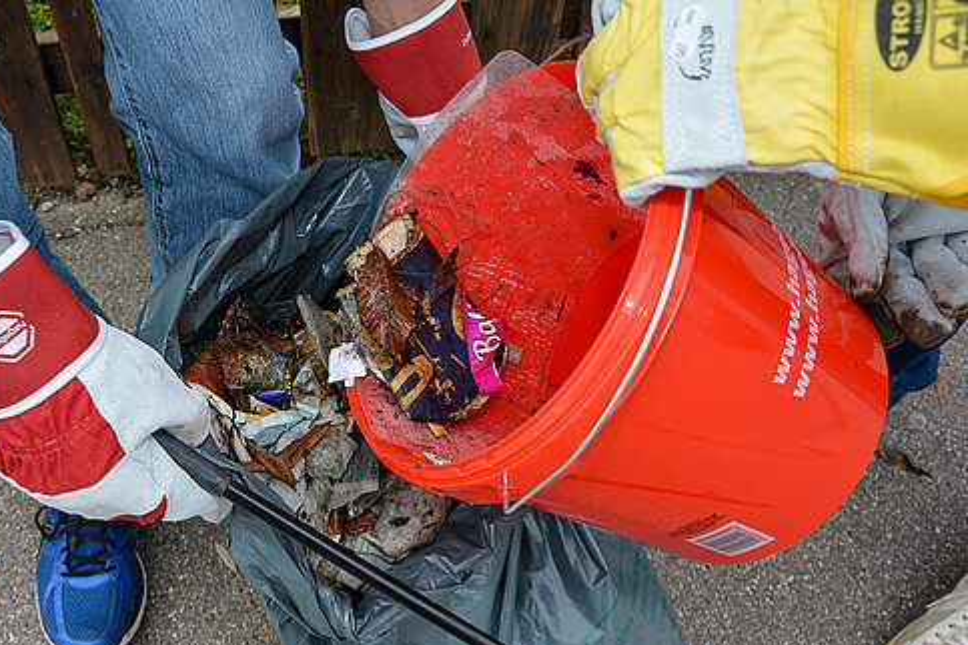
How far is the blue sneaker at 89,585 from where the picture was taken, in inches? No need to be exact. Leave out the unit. 35
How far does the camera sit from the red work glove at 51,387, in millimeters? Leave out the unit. 597
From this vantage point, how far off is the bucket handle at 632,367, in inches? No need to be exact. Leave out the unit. 22
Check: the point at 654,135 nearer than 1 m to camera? yes
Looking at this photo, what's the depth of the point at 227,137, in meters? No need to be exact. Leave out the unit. 0.79
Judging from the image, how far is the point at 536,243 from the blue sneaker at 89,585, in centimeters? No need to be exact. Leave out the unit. 51
